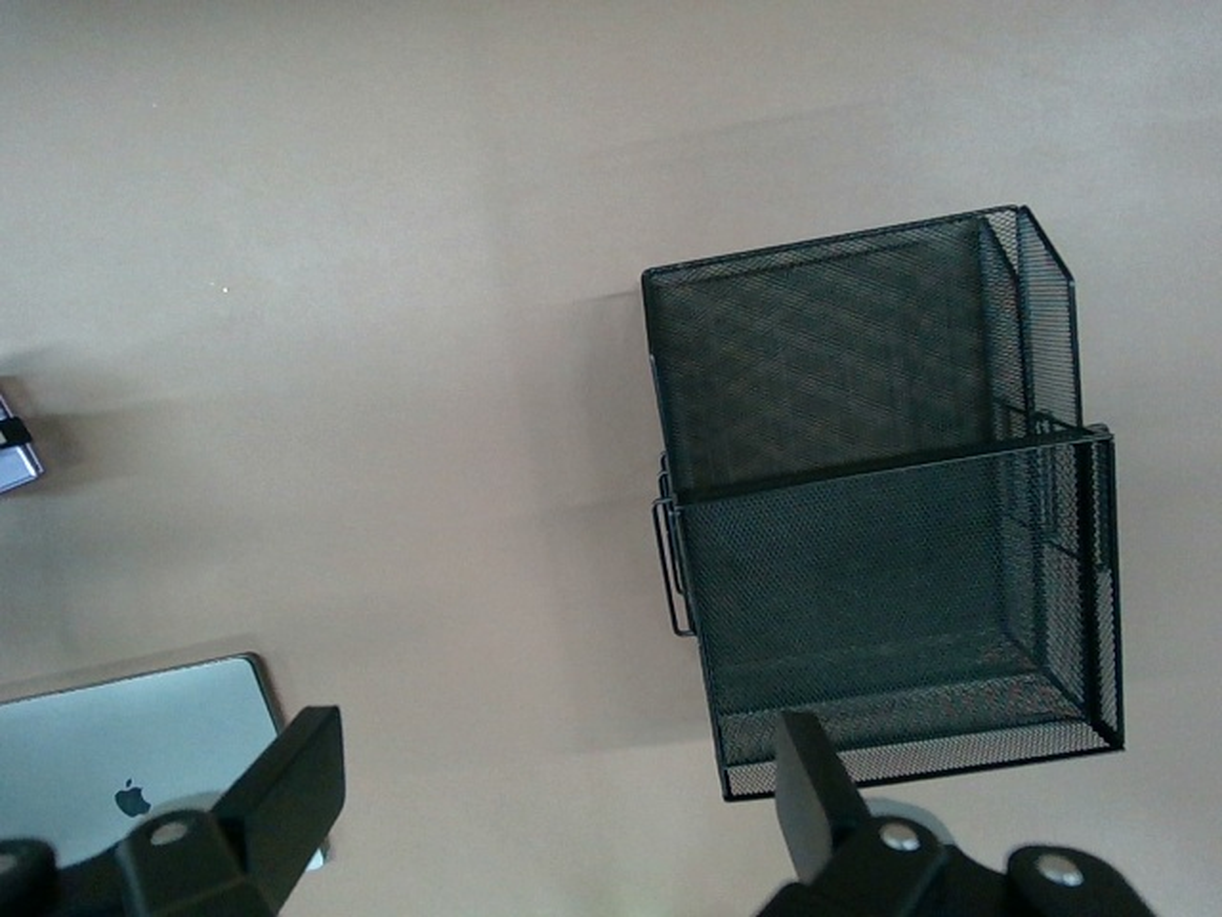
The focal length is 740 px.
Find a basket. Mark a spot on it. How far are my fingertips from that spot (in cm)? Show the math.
Where the fingertips would meet: at (567, 730), depth ≈ 16.4 cm
Basket: at (884, 511), depth ≈ 57.3 cm
Ahead = object depth - fingertip depth = 57.3 - 16.4 = 40.9 cm
Right of the fingertips ≈ 22.0 cm
Down from the fingertips ≈ -2.1 cm
Straight-line distance = √(ahead² + right² + down²) = √(40.9² + 22.0² + (-2.1)²) = 46.5 cm
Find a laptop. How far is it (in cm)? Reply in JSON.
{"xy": [107, 755], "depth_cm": 63.9}
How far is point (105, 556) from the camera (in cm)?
61.0
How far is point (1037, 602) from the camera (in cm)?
52.8
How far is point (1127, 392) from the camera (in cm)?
54.9
